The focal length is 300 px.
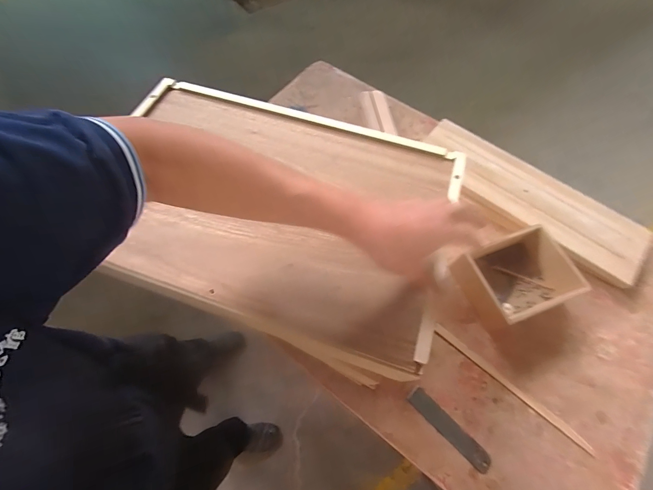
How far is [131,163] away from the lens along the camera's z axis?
26.8 cm

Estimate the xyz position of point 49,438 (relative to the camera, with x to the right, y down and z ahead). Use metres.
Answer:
(-0.233, 0.163, 0.254)

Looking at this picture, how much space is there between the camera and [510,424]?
0.595 metres

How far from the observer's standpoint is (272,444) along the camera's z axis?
46.89 inches

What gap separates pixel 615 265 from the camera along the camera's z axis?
27.21 inches

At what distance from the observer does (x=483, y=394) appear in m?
0.618

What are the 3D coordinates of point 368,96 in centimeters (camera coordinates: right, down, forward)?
(13.2, -46.4, 94.2)

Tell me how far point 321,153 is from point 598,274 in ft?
2.299

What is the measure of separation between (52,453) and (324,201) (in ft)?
1.036

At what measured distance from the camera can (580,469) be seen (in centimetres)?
56.0

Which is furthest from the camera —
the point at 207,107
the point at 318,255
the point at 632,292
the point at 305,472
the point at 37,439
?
the point at 305,472

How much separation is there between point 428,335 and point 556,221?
0.613 metres

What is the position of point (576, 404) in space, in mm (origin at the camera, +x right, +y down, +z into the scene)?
(508, 323, 610)

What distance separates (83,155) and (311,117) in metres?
0.381

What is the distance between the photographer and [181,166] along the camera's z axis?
0.280 metres

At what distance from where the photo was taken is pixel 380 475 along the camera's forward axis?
4.001ft

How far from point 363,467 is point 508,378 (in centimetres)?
93.4

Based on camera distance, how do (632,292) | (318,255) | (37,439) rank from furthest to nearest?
(632,292) → (318,255) → (37,439)

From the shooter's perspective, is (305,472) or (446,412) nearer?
(446,412)

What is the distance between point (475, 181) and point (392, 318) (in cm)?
56.4

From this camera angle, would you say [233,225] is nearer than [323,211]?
No

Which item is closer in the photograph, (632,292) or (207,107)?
(207,107)

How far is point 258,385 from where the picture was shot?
3.901 ft
